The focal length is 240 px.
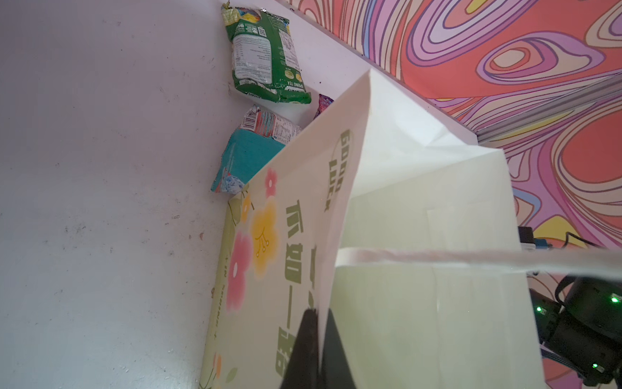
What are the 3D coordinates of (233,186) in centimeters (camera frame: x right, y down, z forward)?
(-9.3, -0.9, 28.5)

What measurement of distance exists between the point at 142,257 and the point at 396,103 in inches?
11.01

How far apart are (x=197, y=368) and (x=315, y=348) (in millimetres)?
259

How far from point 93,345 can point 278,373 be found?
0.22 m

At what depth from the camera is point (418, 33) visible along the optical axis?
0.53m

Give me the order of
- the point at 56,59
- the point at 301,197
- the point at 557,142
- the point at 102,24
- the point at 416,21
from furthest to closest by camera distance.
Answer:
the point at 557,142 → the point at 416,21 → the point at 102,24 → the point at 56,59 → the point at 301,197

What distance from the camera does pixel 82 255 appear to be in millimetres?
229

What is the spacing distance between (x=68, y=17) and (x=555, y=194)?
1.06 metres

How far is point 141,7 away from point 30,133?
0.20m

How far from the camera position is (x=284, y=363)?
110 mm

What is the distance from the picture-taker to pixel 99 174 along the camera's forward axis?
0.25 m

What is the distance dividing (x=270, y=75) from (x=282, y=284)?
1.026ft

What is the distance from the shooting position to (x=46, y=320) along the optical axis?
0.21m

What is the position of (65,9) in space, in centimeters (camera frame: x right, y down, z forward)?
(-27.1, -19.1, 25.9)

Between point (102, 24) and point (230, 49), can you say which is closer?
point (102, 24)

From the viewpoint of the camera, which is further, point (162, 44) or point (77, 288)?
point (162, 44)

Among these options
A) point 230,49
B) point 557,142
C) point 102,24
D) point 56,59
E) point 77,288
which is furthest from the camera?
point 557,142

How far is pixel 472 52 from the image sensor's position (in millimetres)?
563

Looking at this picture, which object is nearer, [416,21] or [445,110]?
[416,21]

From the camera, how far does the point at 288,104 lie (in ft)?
1.29

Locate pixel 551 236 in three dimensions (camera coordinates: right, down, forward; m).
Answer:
(0.668, 0.109, 0.661)

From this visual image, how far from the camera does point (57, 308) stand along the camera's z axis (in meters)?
0.21

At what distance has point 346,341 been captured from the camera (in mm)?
247
